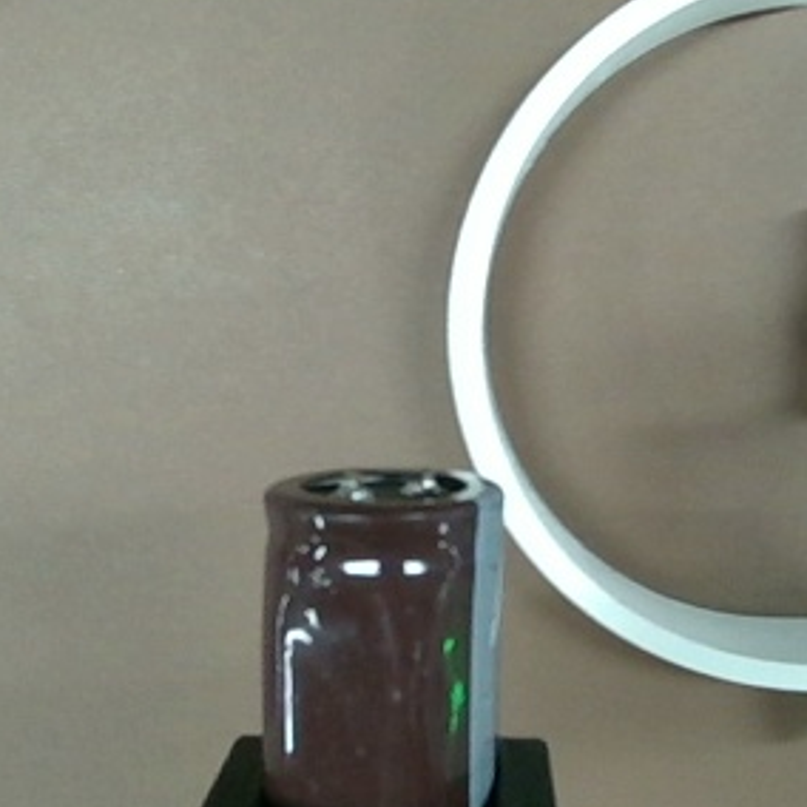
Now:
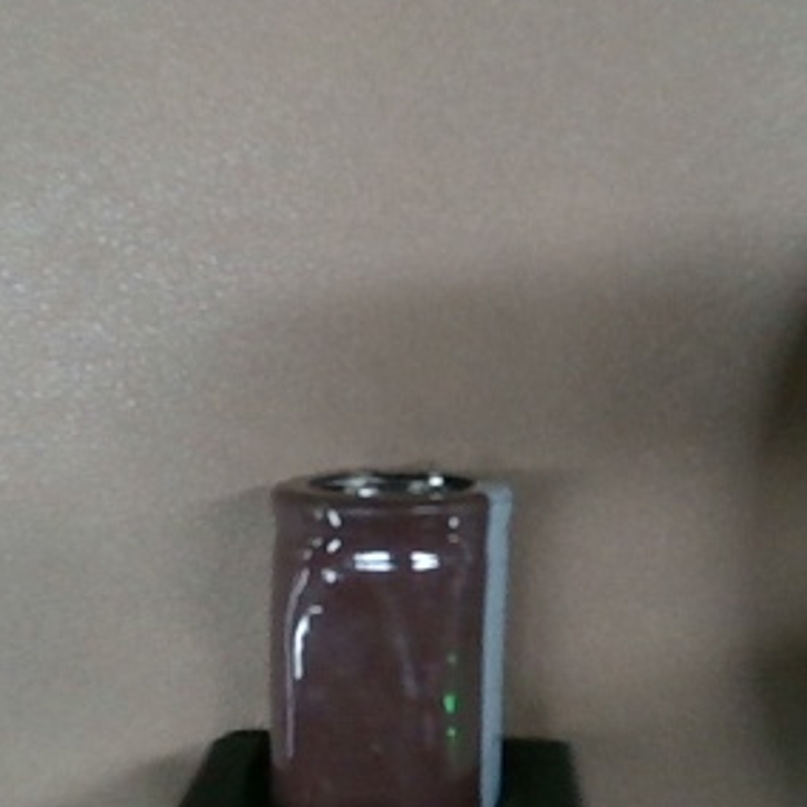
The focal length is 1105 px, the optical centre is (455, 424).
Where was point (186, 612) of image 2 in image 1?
[105, 354]
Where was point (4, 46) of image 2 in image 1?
[12, 35]
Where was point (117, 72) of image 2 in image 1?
[72, 50]
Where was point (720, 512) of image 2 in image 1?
[401, 307]
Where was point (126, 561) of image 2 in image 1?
[74, 324]
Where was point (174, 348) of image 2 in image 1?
[101, 205]
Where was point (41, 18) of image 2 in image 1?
[31, 20]
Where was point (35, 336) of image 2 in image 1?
[27, 197]
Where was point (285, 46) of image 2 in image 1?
[162, 37]
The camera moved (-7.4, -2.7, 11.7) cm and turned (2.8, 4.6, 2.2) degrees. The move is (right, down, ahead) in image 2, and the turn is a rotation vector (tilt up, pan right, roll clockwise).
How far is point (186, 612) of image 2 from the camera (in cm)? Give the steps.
Same point in image 1: (105, 354)
Lens distortion: small
Corrected for the turn = (105, 354) rotated by (-2.8, -4.6, -2.2) degrees = (4, 422)
Disparity in y = 422 - 612 = -190 px
Pixels from centre = 422 - 424 = -2 px
Depth = (focal length × move down - pixels from centre × move ahead) / disparity = (1105 × (-2.7) - (-2) × 11.7) / (-190) = (-2983.5 - (-23.4)) / (-190) = -2960.1 / (-190) = 15.6 cm
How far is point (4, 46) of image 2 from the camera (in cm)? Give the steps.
Same point in image 1: (12, 35)
Lens distortion: small
Corrected for the turn = (12, 35) rotated by (-2.8, -4.6, -2.2) degrees = (-101, 101)
Disparity in x = -101 - 4 = -105 px
Pixels from centre = -101 - 455 = -556 px
Depth = (focal length × move right - pixels from centre × move ahead) / disparity = (1105 × (-7.4) - (-556) × 11.7) / (-105) = (-8177 - (-6505.2)) / (-105) = -1671.8 / (-105) = 15.9 cm
